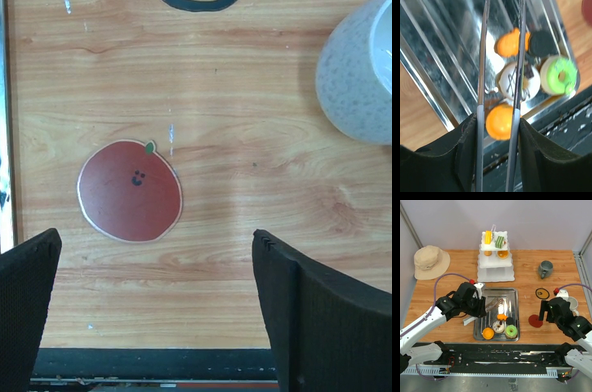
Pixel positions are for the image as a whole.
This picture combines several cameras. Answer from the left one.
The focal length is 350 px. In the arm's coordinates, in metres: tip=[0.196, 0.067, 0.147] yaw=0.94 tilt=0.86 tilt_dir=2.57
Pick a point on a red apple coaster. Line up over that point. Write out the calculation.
Red apple coaster: pixel (131, 191)
Where the gripper would land: (174, 216)
Offset right in the picture ≈ -0.036 m
Offset up in the picture ≈ 0.020 m
Picture right, in the arm's axes = (cos(yaw), sin(yaw)) = (cos(0.94), sin(0.94)) = (0.590, 0.808)
Picture up, in the arm's axes = (-sin(yaw), cos(yaw)) = (-0.808, 0.590)
Move = offset right * picture right + offset up * picture up = -0.036 * (0.590, 0.808) + 0.020 * (-0.808, 0.590) = (-0.037, -0.017) m
New position = tip + move = (0.196, 0.067) + (-0.037, -0.017) = (0.159, 0.050) m
Length of the move = sqrt((-0.037)^2 + (-0.017)^2) = 0.041 m
Lined up already (within 0.02 m)? 0.041 >= 0.02, so no
